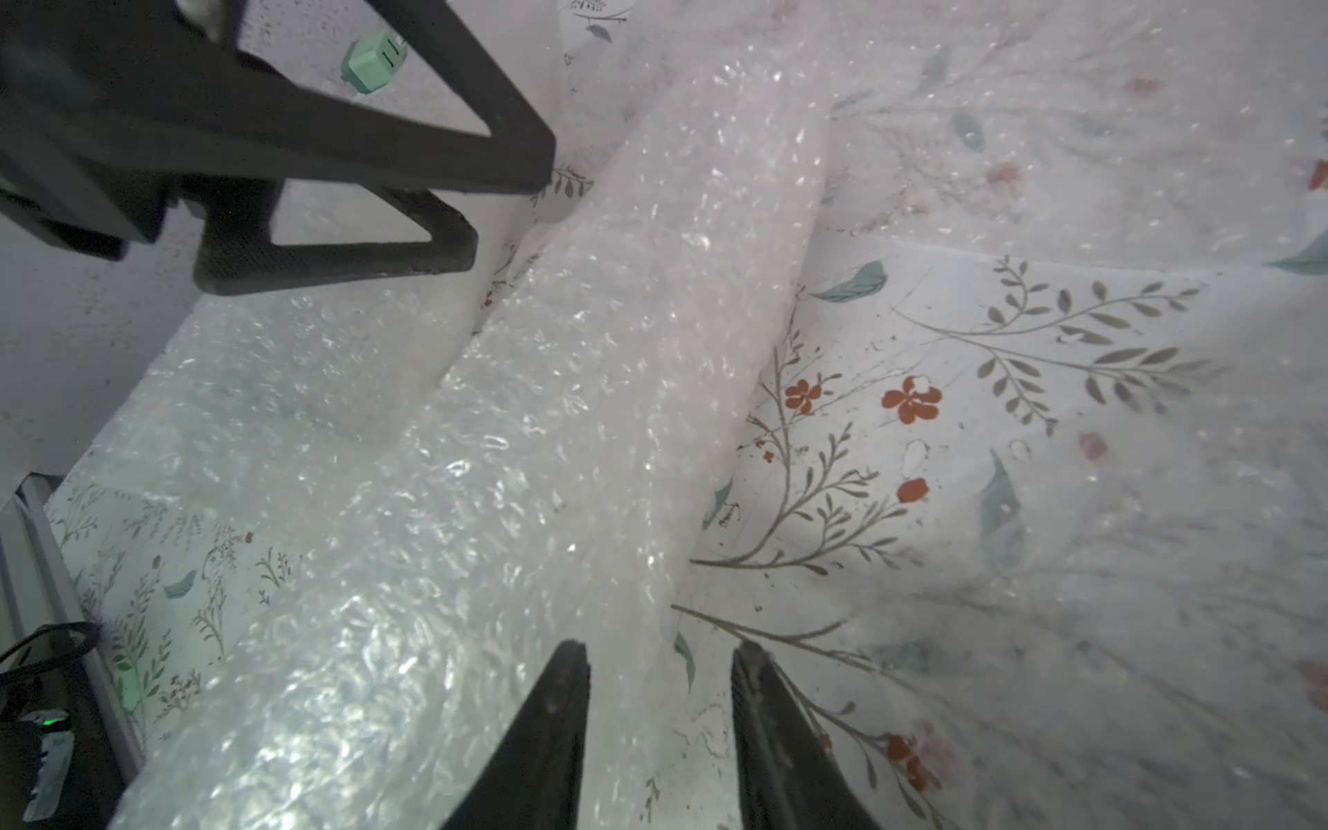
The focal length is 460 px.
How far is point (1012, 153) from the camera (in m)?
0.180
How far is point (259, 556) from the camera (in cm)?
25.4
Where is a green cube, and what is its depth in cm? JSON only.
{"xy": [375, 56], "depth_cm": 42.9}
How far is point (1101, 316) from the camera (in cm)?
14.7
